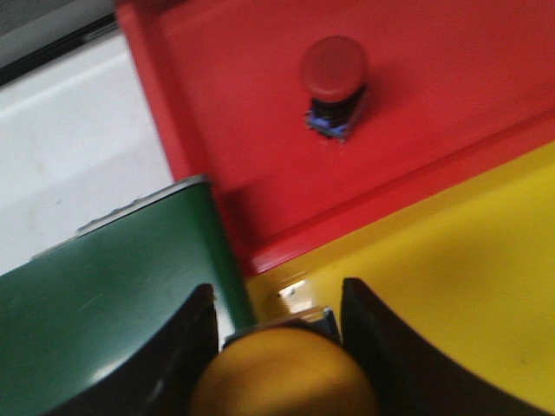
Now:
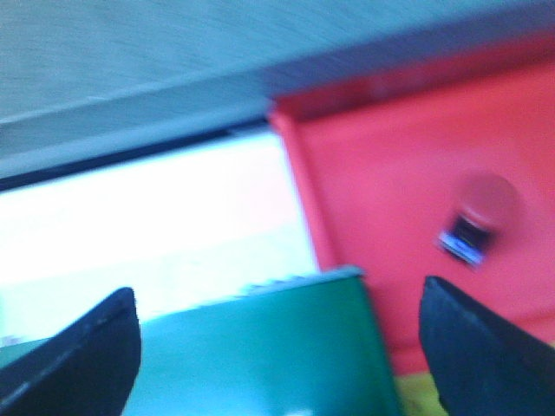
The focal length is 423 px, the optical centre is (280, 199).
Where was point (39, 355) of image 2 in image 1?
on the gripper
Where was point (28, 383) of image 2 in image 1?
on the gripper
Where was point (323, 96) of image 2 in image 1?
out of view
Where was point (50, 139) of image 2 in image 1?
out of view
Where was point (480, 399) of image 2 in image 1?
on the gripper
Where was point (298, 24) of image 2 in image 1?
out of view
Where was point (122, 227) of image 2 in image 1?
out of view
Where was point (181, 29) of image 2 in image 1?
out of view
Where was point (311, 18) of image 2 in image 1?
out of view
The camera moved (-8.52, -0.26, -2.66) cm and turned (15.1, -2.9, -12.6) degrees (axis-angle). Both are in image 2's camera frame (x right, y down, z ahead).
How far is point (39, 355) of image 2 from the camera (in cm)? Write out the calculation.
Match in image 1: it moves with the camera, so can't triangulate
Depth by eye ≈ 8.0 cm
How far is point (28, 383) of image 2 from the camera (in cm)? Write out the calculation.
Match in image 1: it moves with the camera, so can't triangulate
Depth by eye ≈ 7.1 cm
